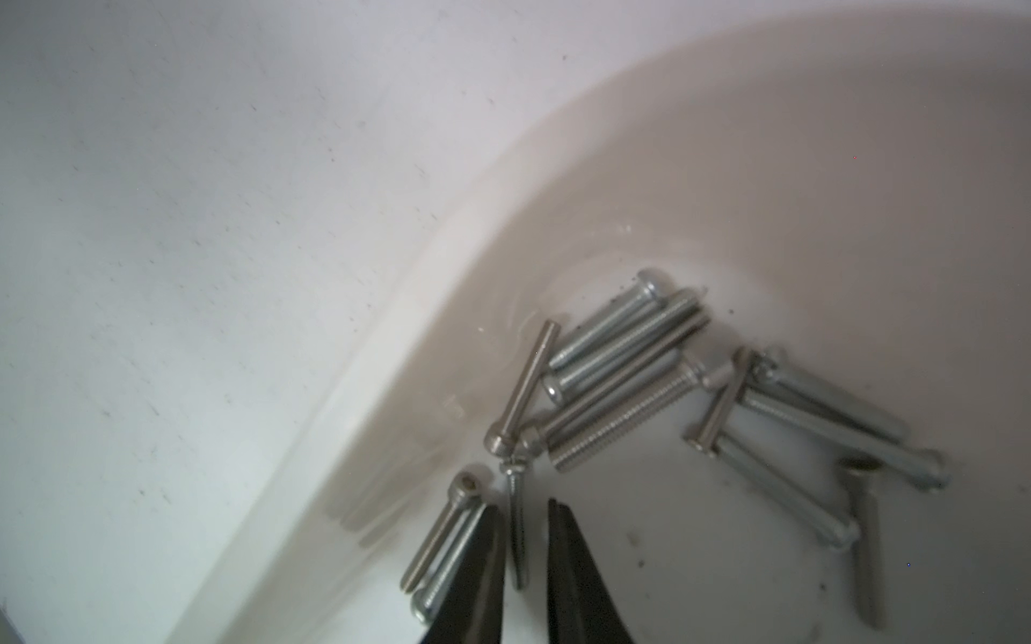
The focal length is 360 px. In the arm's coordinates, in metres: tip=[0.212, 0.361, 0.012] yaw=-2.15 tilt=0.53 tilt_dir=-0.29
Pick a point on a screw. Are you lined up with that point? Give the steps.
Screw: at (463, 490)
Spot straight below the gripper: (519, 523)
Offset right in the image ≈ -0.016 m
Offset up in the image ≈ 0.008 m
Image right, in the arm's axes = (cos(yaw), sin(yaw)) = (cos(-2.15), sin(-2.15)) = (-0.547, -0.837)
Image up, in the arm's axes = (-sin(yaw), cos(yaw)) = (0.837, -0.547)
Move = offset right × image right + offset up × image up = -0.016 × (-0.547, -0.837) + 0.008 × (0.837, -0.547) = (0.015, 0.009) m
Target = tip + move = (0.212, 0.361) + (0.015, 0.009) = (0.227, 0.370) m
Length of the move = √(0.015² + 0.009²) = 0.017 m
Lined up (within 0.02 m)? 0.017 < 0.02, so yes
